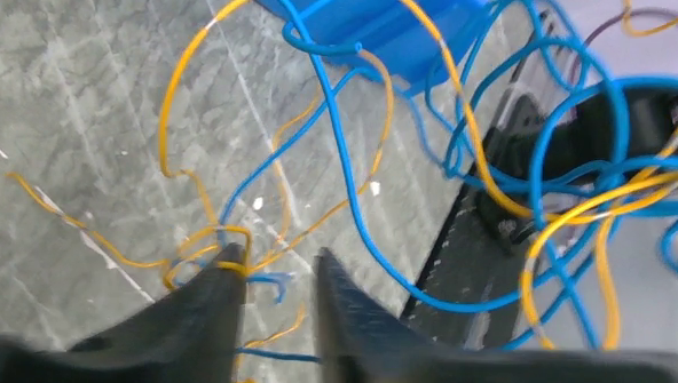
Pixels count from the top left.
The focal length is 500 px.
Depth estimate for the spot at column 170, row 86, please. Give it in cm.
Its depth is about 25.8 cm.
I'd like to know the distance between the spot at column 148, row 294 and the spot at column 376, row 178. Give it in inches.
roughly 7.5 in
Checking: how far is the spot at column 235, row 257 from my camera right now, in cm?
13.1 cm from the camera.
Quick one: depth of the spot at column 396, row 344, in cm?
The depth is 7.8 cm.
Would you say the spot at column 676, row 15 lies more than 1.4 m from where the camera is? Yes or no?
No
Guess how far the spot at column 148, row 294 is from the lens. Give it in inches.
Looks like 9.1 in.
